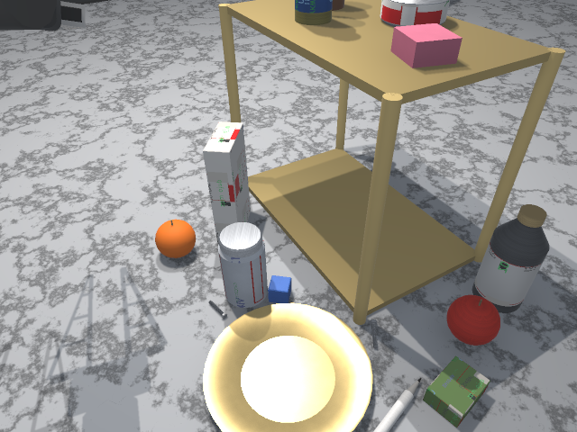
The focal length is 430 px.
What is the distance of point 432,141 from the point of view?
978mm

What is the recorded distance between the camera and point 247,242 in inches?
21.90

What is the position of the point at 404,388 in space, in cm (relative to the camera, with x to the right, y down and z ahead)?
(14.0, 20.9, 52.4)

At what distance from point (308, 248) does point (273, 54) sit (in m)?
0.94

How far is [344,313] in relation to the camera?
611mm

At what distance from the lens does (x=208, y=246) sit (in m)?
0.72

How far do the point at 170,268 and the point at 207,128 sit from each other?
0.46 metres

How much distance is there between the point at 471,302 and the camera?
21.62 inches

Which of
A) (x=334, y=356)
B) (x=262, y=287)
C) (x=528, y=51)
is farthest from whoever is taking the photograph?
(x=262, y=287)

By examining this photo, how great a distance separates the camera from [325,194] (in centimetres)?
81.0

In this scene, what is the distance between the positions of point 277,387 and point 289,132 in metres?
0.64

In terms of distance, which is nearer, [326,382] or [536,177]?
[326,382]

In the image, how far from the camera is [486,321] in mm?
533

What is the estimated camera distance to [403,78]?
1.395 feet

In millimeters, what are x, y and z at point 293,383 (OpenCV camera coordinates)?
(6, 205, 526)

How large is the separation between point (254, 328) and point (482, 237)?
1.210 ft

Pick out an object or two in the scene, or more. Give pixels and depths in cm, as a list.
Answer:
- block [279,289]: 60.9 cm
- box [455,391]: 49.1 cm
- jar [242,264]: 55.7 cm

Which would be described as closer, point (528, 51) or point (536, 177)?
point (528, 51)
